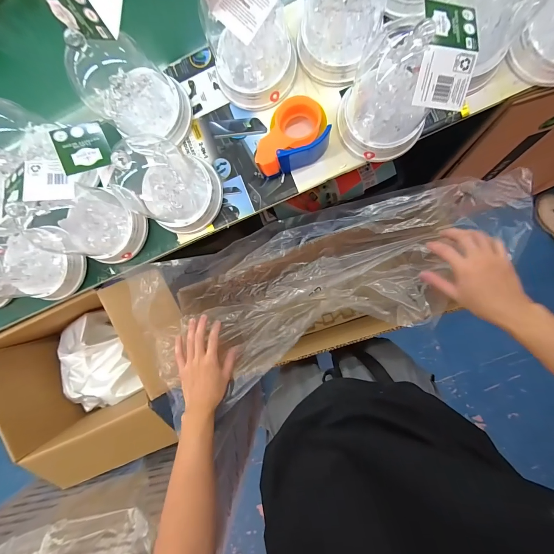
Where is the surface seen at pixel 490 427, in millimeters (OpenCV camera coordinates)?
(919, 650, 1205)

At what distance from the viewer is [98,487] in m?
0.646

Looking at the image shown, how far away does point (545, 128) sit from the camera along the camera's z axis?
613 millimetres

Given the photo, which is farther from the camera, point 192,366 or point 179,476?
point 192,366

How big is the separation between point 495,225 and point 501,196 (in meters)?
0.048

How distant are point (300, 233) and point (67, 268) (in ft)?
1.568

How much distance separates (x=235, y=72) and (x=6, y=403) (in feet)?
2.968

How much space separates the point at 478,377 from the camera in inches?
48.00

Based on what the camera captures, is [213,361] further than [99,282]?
No

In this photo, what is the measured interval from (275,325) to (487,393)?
46.45 inches

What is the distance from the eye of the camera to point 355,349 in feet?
2.293

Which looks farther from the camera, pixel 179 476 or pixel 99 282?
pixel 99 282

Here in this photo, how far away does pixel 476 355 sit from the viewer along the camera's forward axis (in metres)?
1.208

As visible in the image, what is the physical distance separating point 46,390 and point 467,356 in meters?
1.517

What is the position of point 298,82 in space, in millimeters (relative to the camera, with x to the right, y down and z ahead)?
(41, -376, 541)

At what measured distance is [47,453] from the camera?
2.219 feet

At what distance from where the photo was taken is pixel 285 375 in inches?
27.20

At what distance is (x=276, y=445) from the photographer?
41.9cm

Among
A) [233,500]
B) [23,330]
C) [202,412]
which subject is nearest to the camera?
[202,412]

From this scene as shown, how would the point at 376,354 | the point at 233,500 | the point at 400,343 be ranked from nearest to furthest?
the point at 376,354, the point at 233,500, the point at 400,343

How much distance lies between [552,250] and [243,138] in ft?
4.585

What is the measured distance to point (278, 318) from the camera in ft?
1.983

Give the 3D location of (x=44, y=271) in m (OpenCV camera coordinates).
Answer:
(-0.467, -0.011, 0.562)
